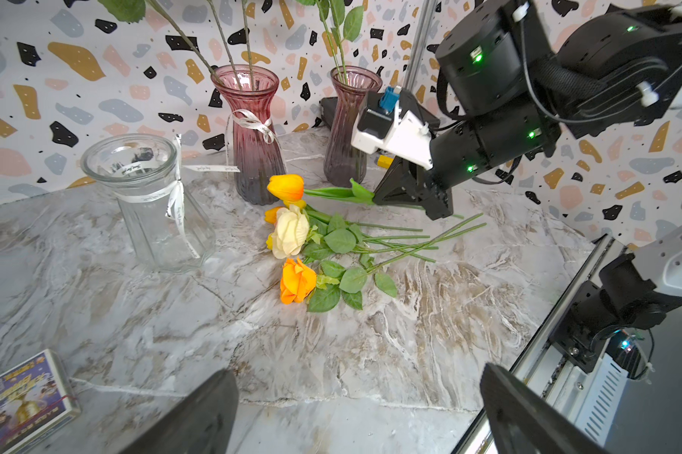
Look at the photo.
To measure how far the orange bloom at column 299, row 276 is from the gripper, holding the tape's zero end at the orange bloom, which way would the tape run as seen from the camera, right or left?
right
In a sideways sweep starting at the far right edge of the camera view, does the gripper line up with the orange bloom before or after its current spot?
after
